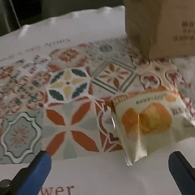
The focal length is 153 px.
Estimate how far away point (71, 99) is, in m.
0.26
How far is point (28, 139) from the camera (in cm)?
21.8
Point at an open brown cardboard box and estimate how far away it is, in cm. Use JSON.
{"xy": [176, 21], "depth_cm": 22.8}
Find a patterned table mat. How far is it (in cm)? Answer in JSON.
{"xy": [67, 95], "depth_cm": 26.5}
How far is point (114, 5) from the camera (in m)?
0.55
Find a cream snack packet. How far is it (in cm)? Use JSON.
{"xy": [151, 123], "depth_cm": 17.3}
